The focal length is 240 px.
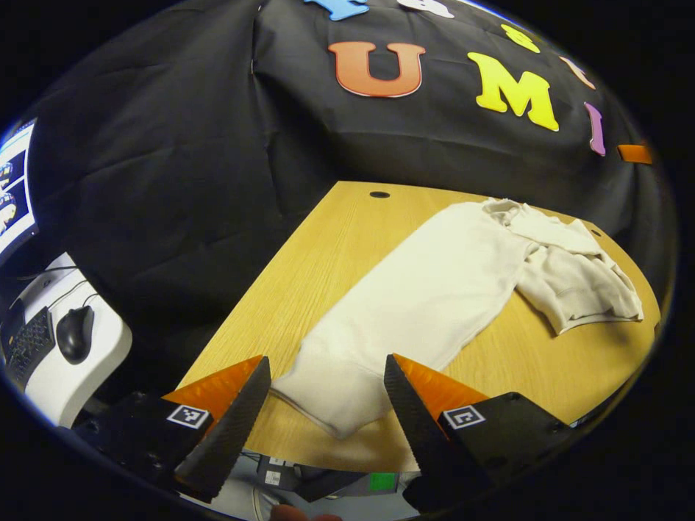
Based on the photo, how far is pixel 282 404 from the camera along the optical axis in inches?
5.35

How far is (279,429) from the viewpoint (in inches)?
4.61

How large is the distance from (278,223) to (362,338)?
682mm

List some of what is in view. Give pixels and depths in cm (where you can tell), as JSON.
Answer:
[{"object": "white side desk", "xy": [72, 389]}, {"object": "light wooden table", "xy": [320, 252], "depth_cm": 31.8}]

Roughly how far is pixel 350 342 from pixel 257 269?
670mm

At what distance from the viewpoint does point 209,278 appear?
63.6 cm

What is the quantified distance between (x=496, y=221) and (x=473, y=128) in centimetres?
40.4

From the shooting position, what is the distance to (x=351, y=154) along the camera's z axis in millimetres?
660

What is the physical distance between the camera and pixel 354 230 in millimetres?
380

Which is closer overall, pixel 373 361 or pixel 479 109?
pixel 373 361

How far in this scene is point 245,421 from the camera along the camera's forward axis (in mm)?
80

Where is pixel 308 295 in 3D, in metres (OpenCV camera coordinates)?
(-0.040, 0.042, 0.239)

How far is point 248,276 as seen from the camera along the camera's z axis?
0.750 meters

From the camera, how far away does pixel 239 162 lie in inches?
22.89

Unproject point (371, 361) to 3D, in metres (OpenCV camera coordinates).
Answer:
(0.019, 0.089, 0.168)

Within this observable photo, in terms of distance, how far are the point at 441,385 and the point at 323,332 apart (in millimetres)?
112

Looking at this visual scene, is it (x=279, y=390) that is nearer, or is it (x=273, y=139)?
(x=279, y=390)

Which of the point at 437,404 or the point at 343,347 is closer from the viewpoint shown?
the point at 437,404
